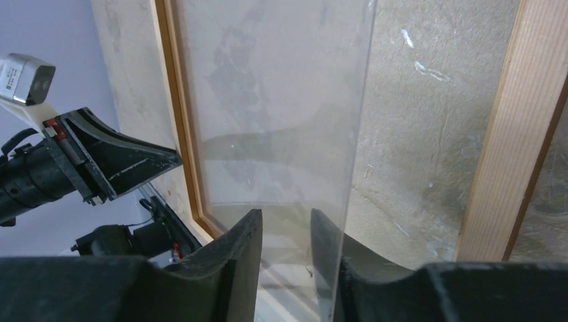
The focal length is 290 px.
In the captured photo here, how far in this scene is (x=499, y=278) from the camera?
1.28 inches

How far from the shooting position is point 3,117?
566mm

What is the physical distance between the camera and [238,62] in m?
0.240

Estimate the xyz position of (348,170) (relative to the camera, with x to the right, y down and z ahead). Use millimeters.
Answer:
(36, 3, 178)

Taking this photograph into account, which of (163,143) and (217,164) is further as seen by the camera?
(163,143)

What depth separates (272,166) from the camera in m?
0.245

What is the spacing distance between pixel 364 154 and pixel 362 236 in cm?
5.6

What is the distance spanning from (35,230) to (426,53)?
88.2cm

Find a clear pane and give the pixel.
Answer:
(281, 100)

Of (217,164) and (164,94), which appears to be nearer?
(217,164)

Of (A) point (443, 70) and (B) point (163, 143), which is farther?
(B) point (163, 143)

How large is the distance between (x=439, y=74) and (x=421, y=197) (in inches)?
2.40

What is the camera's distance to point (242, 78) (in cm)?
24.1

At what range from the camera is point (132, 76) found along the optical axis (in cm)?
49.7

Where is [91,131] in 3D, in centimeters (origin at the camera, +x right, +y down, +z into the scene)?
(-20.6, -3.5, 30.0)

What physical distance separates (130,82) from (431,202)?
540 mm

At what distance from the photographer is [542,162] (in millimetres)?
107

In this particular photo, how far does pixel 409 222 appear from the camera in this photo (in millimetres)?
159
